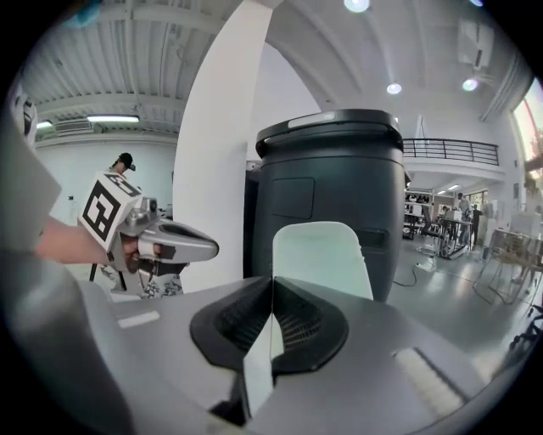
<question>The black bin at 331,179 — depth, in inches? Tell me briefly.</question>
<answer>The black bin at 331,179 appears at a camera distance of 13.0in.</answer>
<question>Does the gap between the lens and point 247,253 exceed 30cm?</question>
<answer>Yes</answer>
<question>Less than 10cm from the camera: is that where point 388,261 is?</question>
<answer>No</answer>
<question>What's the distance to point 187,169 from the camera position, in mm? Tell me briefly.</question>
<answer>In this image, the depth of point 187,169 is roughly 326mm.</answer>
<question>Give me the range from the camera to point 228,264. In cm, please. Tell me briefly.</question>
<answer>Along the camera's viewing axis, point 228,264 is 45.4cm out.</answer>
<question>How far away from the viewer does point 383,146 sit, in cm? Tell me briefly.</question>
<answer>Looking through the camera, point 383,146 is about 25.4cm away.</answer>
